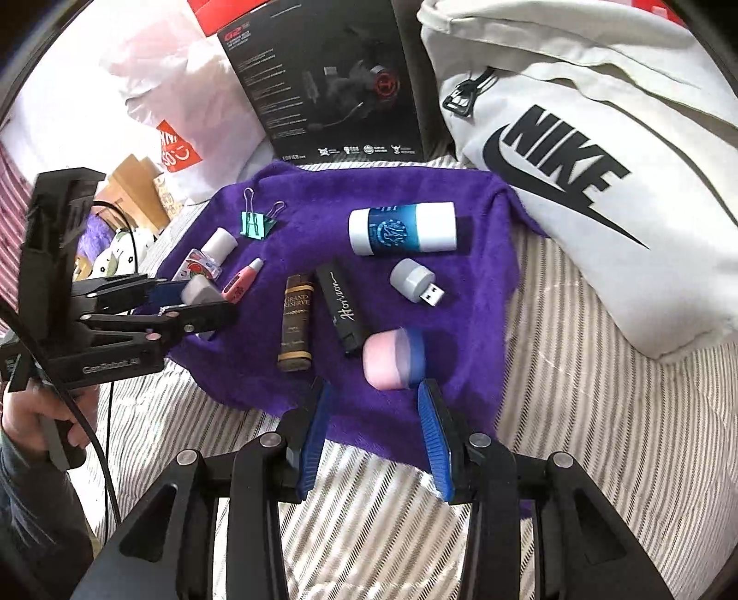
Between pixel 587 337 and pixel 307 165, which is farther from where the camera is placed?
pixel 307 165

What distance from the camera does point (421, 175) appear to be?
0.704 feet

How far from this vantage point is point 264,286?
0.23m

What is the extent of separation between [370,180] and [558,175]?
15.9 cm

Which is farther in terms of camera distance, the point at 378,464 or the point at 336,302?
the point at 336,302

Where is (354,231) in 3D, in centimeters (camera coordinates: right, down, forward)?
(-1.5, -5.9, 19.5)

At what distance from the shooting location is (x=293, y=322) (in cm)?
18.9

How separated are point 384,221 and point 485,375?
121 mm

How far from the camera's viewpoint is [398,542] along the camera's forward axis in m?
0.12

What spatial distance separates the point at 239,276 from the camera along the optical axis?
0.743 ft

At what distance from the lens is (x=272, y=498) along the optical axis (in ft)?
0.19

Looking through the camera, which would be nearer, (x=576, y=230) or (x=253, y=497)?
(x=253, y=497)

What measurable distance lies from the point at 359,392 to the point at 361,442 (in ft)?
0.11

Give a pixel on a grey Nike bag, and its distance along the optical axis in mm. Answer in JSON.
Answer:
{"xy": [577, 153], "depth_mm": 114}

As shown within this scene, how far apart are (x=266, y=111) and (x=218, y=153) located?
3.40 inches

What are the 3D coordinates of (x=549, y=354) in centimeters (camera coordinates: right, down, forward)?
(11.0, 2.5, 15.4)

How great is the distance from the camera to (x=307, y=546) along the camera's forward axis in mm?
127

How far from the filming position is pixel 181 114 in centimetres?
21.7
